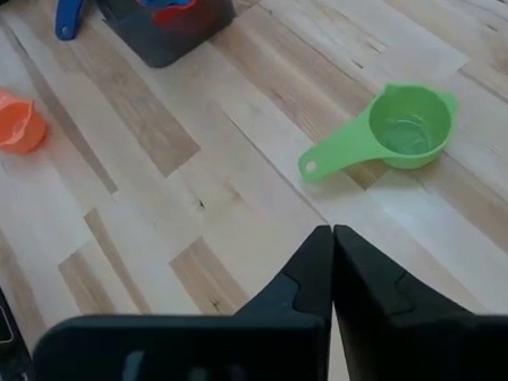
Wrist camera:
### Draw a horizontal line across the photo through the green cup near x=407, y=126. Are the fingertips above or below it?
below

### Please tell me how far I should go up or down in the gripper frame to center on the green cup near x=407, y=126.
2.1 cm down

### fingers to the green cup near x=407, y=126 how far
25.9 cm

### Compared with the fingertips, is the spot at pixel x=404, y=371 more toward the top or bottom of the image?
bottom

